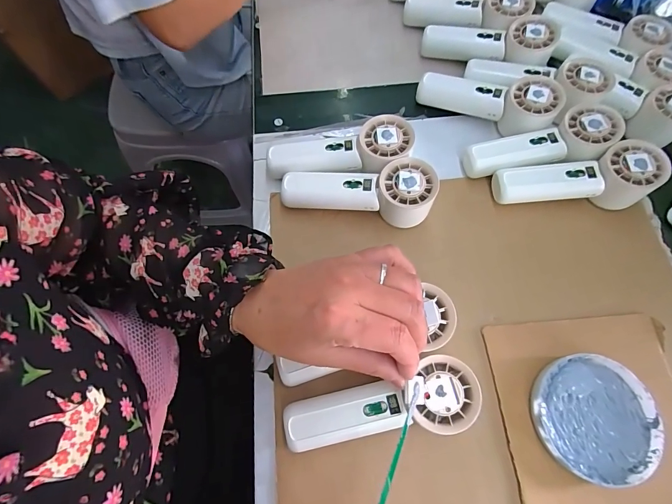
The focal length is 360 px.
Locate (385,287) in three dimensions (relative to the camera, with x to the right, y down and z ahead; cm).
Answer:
(3.4, 2.4, 24.3)

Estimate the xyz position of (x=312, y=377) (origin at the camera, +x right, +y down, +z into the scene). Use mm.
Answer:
(-20, 108, 307)

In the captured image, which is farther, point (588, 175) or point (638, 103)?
point (638, 103)

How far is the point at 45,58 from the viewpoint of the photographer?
1.192 m

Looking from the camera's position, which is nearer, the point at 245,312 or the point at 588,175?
the point at 245,312

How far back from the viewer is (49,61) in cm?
120.2

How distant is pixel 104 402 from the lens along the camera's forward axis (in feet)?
0.664

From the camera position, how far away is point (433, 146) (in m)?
0.449

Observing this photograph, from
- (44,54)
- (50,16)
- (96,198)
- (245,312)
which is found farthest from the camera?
(44,54)

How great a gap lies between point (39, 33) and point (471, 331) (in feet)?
4.921

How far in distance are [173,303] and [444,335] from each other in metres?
0.234

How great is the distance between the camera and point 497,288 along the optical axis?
0.363 m

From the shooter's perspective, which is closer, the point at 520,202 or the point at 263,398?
the point at 263,398

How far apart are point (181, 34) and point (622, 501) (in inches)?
25.89

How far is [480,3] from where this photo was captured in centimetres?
45.4

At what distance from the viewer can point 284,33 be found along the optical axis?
49.2 centimetres

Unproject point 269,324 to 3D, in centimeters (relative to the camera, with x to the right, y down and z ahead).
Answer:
(-4.5, 4.9, 24.2)

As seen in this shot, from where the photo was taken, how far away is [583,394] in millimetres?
320

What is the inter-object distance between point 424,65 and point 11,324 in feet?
1.630

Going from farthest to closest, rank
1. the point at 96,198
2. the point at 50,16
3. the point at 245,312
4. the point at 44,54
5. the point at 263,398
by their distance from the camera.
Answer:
the point at 44,54 > the point at 50,16 > the point at 263,398 > the point at 96,198 > the point at 245,312

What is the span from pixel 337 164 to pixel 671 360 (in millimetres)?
373

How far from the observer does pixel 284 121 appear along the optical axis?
0.439 meters

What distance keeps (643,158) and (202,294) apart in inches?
17.09
